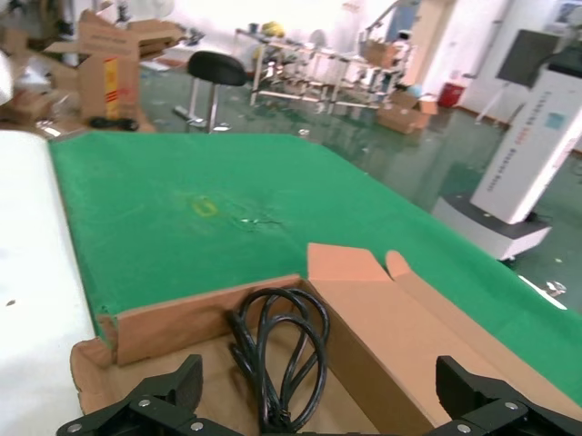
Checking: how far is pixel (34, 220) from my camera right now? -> roughly 16.6 in
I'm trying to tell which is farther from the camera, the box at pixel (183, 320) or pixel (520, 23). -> pixel (520, 23)
